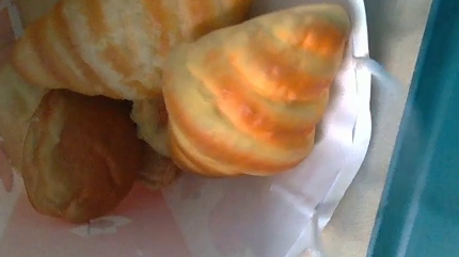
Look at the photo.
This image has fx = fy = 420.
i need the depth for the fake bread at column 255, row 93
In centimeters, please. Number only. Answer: 15
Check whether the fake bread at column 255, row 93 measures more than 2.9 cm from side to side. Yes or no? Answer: yes
